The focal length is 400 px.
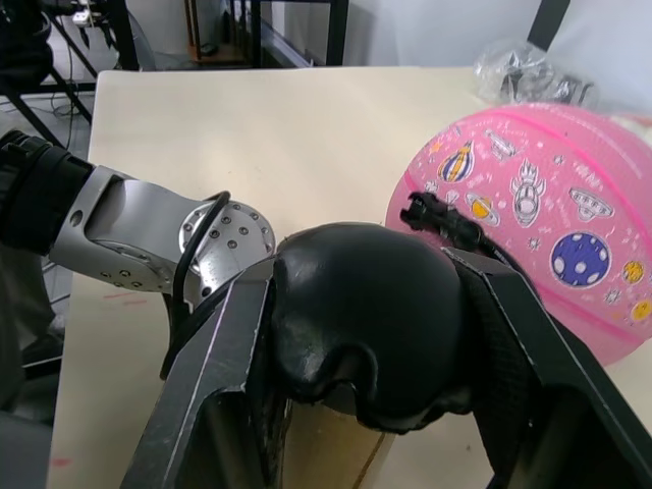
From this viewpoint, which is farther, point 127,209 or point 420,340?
point 127,209

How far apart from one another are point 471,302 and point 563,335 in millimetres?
16

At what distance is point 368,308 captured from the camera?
67mm

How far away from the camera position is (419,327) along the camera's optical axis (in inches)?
2.60

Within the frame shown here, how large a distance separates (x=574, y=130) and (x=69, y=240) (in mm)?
276

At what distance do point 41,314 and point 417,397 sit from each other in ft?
3.759

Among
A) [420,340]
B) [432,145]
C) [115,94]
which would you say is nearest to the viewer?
[420,340]

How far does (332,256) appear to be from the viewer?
0.074m

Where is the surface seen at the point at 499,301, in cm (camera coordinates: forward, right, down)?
(6.7, 3.0, 1.0)

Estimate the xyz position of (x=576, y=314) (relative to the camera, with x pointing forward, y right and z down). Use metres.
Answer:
(0.191, 0.123, 0.034)

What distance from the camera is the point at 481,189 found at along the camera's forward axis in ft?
0.683

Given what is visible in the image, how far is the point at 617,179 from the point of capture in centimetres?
19.4

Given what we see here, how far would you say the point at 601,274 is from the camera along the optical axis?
0.186 metres

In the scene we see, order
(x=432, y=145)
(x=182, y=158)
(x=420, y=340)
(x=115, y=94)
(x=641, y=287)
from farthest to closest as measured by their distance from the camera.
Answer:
(x=115, y=94) > (x=182, y=158) > (x=432, y=145) > (x=641, y=287) > (x=420, y=340)

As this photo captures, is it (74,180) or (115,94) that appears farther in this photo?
(115,94)

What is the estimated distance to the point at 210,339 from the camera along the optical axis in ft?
0.209

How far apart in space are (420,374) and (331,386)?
0.047 feet

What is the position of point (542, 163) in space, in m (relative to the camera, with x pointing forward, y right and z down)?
(0.202, 0.112, -0.041)

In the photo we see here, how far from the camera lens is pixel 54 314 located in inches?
40.21

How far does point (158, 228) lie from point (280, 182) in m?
0.226

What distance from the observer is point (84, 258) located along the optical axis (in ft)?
0.706

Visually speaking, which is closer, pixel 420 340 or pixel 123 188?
pixel 420 340

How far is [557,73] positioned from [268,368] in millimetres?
735
